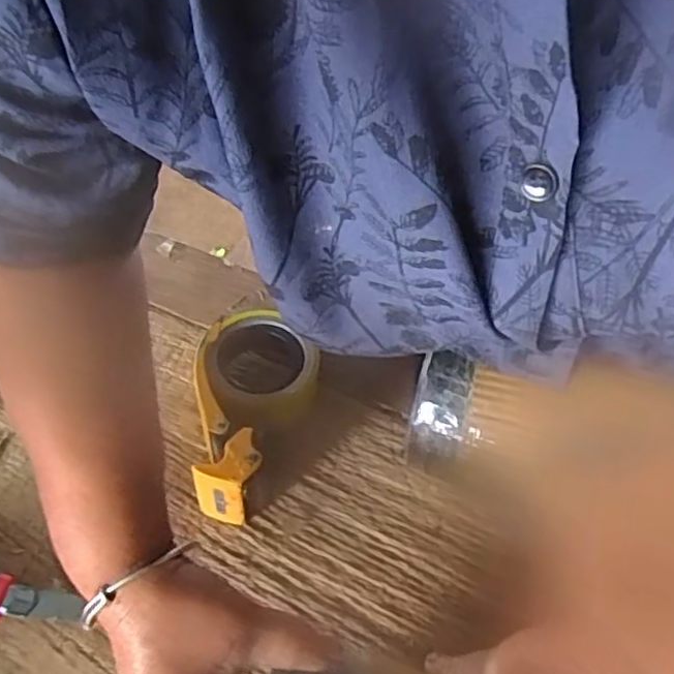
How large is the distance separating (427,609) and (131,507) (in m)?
0.239

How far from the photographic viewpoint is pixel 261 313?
1.927 ft

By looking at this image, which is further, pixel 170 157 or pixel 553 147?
pixel 170 157

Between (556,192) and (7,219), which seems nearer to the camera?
(556,192)

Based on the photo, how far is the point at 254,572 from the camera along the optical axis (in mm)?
500

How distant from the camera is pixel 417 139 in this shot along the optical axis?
0.676ft

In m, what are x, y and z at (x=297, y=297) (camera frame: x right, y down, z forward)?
(-0.018, -0.018, 0.297)

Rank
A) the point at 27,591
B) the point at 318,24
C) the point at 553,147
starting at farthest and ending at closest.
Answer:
the point at 27,591
the point at 553,147
the point at 318,24

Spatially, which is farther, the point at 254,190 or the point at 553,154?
the point at 254,190

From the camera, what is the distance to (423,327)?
1.000 ft

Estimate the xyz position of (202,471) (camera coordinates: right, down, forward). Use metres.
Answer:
(-0.096, 0.094, 0.477)

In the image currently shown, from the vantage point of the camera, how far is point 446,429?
18.17 inches

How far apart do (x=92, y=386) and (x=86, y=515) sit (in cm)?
6.3

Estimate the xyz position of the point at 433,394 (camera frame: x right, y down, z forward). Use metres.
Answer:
(0.065, 0.038, 0.467)

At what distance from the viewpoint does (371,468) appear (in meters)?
0.554

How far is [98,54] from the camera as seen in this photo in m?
0.192

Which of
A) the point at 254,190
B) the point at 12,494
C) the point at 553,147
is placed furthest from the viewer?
the point at 12,494

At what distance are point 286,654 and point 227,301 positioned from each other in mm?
382

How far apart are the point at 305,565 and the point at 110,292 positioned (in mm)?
257

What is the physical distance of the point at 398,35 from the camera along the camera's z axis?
188mm

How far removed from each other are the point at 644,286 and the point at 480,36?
10.5cm

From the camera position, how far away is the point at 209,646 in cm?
33.2

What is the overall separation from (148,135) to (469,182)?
116 millimetres
